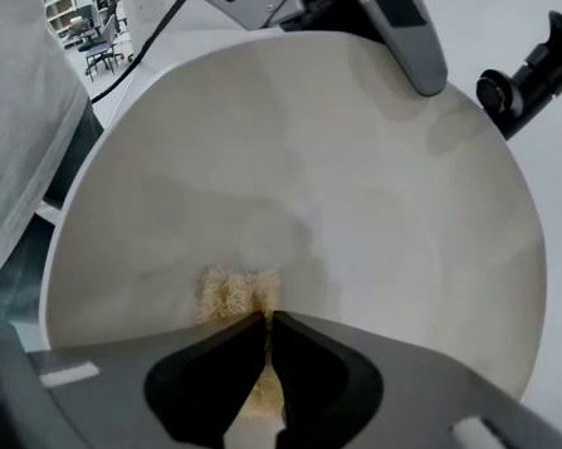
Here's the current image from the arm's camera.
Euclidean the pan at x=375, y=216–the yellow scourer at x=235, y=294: 134 mm
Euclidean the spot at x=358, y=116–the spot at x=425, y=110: 58 mm
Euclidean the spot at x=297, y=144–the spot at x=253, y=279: 112 mm
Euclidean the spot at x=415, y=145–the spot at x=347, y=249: 112 mm
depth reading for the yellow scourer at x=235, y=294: 124 mm
